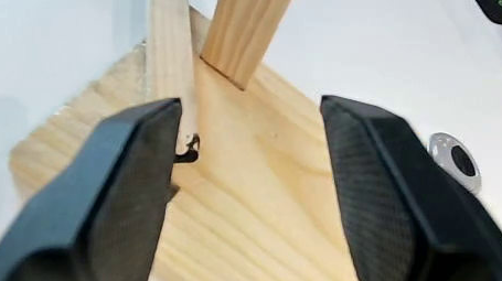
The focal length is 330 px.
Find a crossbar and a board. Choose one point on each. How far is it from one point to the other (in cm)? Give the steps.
Crossbar: at (170, 46), depth ~ 18.7 cm
Board: at (246, 256), depth ~ 16.0 cm
Gap in the image plane ~ 11.2 cm
Depth gap = 18.7 - 16.0 = 2.7 cm
Total distance = sqrt(gap in the image plane**2 + depth gap**2) = sqrt(11.2**2 + 2.7**2) = 11.5 cm
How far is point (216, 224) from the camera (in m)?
0.161
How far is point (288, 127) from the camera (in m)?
0.208
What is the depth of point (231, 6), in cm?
17.3
